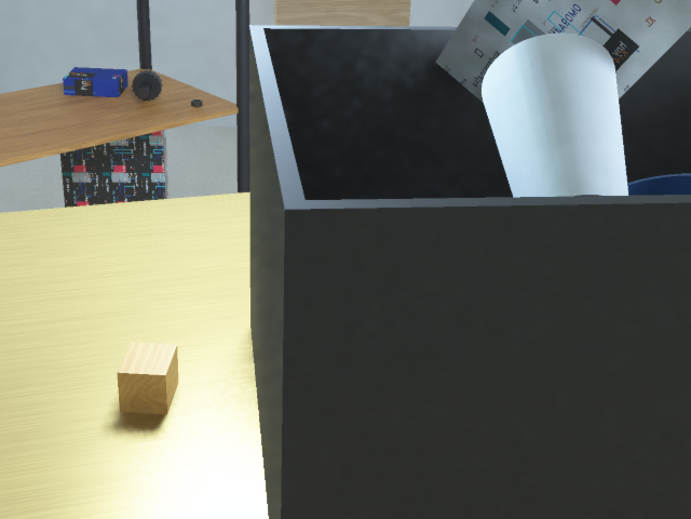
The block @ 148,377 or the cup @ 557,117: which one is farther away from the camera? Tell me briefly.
the block
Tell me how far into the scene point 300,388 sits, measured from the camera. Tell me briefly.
Estimated at 417 mm.
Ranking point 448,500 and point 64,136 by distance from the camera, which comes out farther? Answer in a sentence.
The more distant is point 64,136.
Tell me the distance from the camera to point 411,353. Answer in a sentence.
The depth is 416 mm.
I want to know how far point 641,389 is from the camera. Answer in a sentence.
The camera is 440 mm from point 641,389.
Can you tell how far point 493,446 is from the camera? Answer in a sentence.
I'd say 443 mm.
